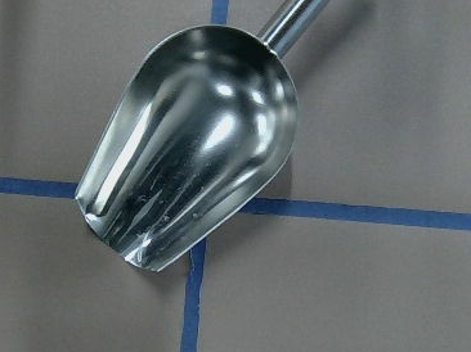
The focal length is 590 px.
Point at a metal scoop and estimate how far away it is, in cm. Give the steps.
Position in the image: (191, 163)
Opposite edges: (154, 49), (295, 123)
Span in the image = sqrt((295 - 154)^2 + (123 - 49)^2) = 159 px
Actual span: about 8.8 cm
Depth = focal length * actual span / span in the image = 590 * 8.8 / 159 = 32.7 cm
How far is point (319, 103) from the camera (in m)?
0.364
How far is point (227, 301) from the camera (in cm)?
36.6
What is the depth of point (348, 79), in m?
0.363
